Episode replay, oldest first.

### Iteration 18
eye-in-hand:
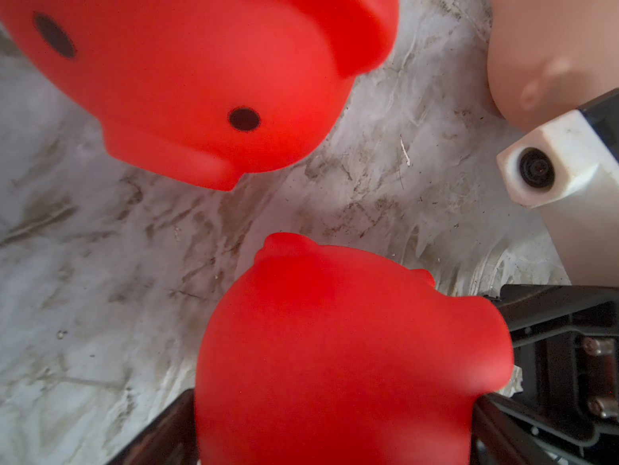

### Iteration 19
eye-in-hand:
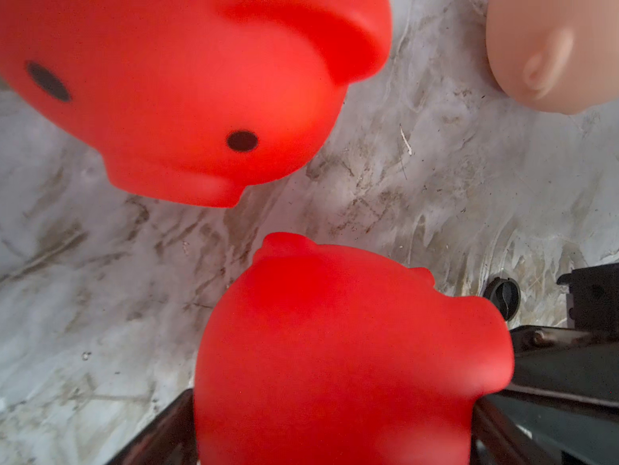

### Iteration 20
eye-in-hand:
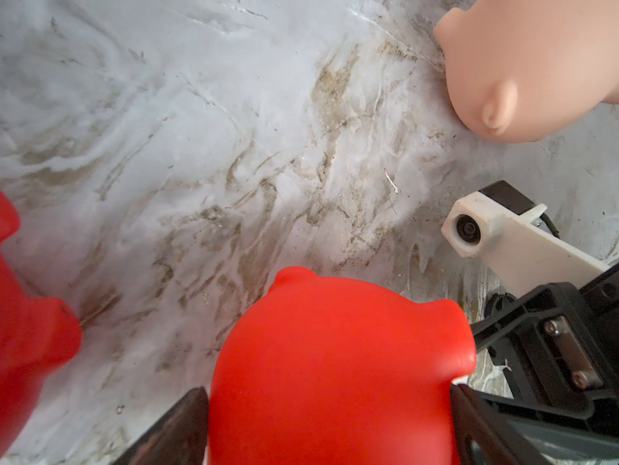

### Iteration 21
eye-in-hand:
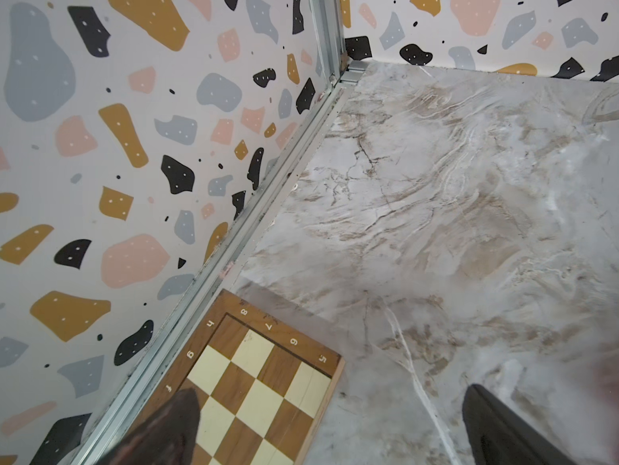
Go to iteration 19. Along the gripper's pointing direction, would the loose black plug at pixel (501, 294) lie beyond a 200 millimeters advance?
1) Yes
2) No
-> 2
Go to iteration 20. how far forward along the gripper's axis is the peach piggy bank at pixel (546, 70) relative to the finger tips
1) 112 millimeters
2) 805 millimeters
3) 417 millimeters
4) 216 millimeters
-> 1
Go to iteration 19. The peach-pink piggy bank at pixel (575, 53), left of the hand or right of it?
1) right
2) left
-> 1
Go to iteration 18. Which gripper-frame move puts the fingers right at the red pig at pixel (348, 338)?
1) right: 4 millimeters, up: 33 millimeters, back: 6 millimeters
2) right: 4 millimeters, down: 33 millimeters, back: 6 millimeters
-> 1
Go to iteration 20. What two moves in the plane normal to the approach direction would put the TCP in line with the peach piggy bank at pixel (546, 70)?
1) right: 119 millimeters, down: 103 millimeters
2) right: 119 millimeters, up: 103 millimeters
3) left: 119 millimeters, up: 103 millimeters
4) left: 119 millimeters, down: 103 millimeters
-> 2
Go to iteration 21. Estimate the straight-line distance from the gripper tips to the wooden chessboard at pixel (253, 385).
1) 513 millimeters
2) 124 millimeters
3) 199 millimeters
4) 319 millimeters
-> 2
